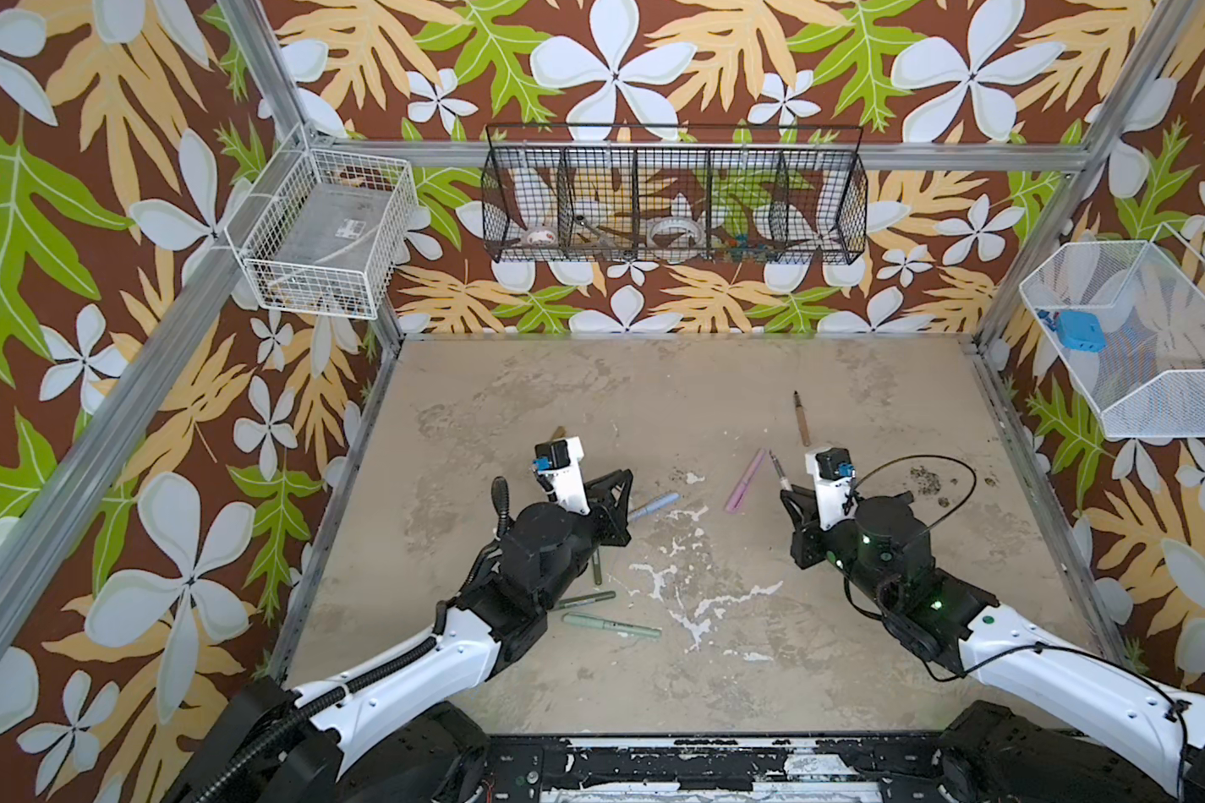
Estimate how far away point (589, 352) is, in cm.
120.6
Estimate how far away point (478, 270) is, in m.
1.148
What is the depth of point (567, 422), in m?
1.097
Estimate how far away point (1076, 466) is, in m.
1.001
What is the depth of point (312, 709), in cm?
44.8
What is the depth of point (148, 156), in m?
0.662
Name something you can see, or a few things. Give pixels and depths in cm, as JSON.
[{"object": "brown pen", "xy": [802, 423], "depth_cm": 109.6}, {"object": "blue object in basket", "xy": [1077, 330], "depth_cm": 87.5}, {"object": "black wire basket", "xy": [638, 193], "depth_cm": 98.4}, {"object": "black base rail", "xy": [902, 771], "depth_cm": 75.9}, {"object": "white mesh basket", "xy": [1162, 351], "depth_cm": 82.2}, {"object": "white wire basket", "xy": [326, 232], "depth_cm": 87.7}]
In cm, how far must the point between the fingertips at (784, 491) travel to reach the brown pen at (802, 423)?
29.8
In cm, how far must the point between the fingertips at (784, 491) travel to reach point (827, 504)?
11.1
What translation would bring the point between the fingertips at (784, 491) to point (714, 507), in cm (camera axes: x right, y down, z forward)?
-7.8, 5.0, 16.5
